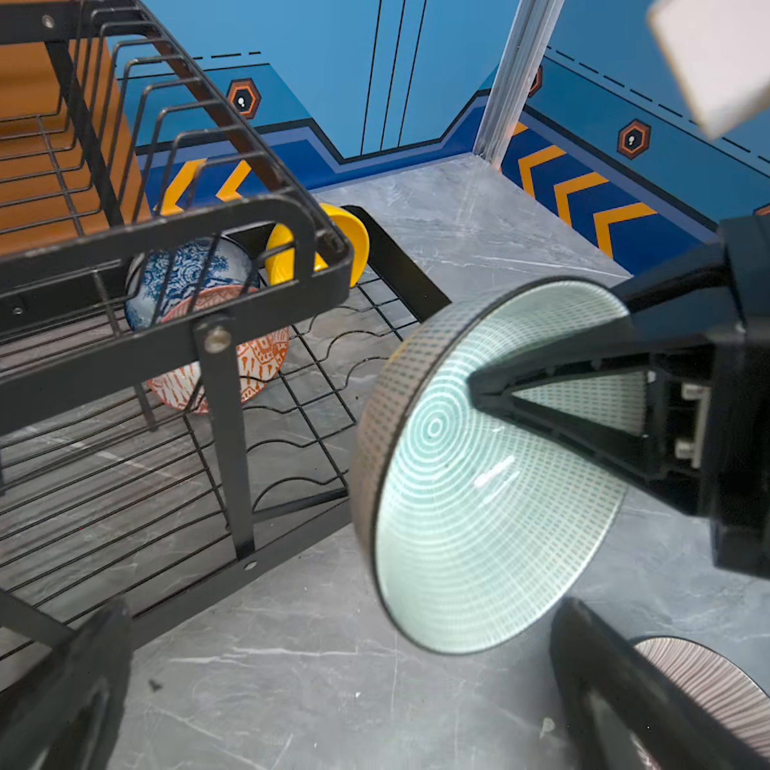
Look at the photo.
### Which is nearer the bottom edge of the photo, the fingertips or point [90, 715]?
Point [90, 715].

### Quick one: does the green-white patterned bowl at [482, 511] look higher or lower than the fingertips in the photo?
Higher.

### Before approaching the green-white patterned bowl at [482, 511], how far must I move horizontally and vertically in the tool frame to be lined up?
Right by 0.057 meters and down by 0.034 meters.

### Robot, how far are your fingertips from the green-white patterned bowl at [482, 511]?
0.096 meters.

